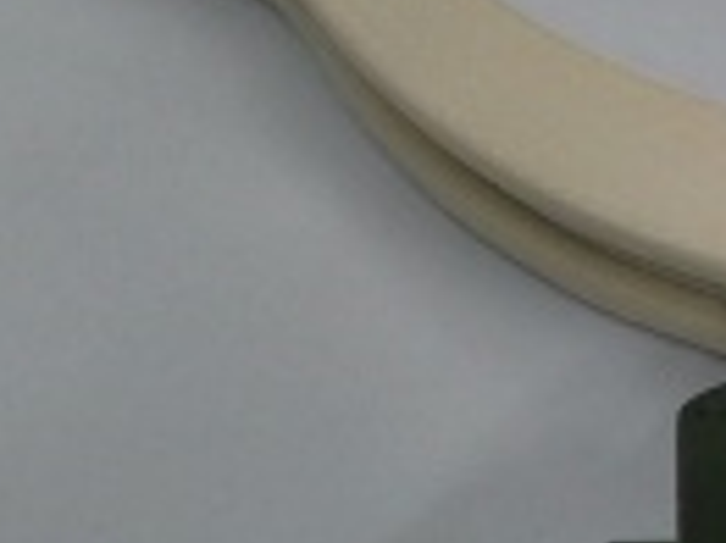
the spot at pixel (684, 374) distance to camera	0.119 m.
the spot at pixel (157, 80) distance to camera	0.148 m.
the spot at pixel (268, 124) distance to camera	0.143 m.
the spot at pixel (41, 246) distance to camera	0.139 m.
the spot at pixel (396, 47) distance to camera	0.134 m.
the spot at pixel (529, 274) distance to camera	0.128 m.
